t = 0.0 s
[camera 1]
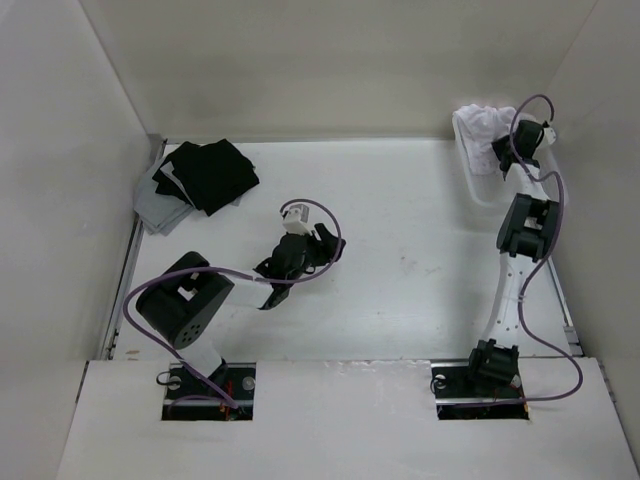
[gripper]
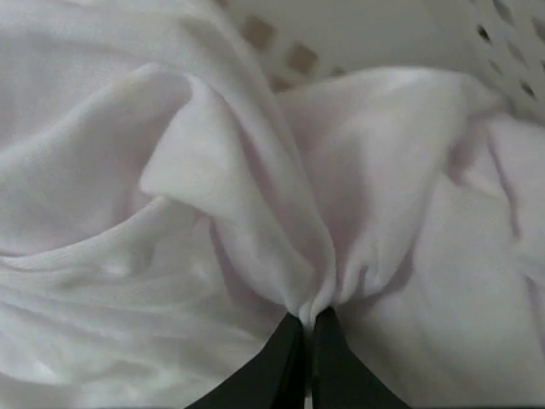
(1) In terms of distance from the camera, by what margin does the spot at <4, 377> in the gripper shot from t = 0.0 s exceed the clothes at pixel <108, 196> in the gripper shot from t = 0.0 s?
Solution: 0.026 metres
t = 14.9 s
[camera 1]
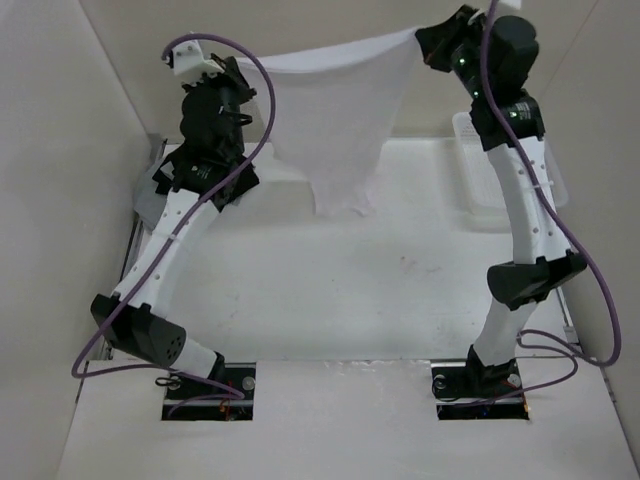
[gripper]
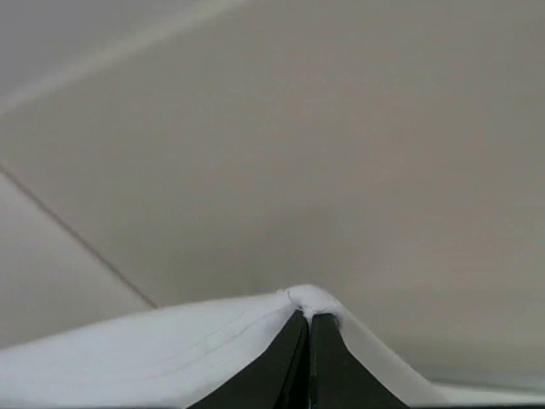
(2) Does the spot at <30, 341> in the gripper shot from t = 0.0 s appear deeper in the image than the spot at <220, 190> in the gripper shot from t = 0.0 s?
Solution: yes
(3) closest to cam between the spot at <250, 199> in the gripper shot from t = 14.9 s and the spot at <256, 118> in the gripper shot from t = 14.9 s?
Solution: the spot at <256, 118> in the gripper shot from t = 14.9 s
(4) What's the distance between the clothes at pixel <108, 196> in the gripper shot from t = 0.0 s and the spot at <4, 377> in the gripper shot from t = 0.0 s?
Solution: 0.069 metres
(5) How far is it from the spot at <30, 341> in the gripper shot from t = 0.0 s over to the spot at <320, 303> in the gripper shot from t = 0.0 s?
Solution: 0.078 metres
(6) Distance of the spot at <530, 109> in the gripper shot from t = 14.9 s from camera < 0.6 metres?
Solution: yes
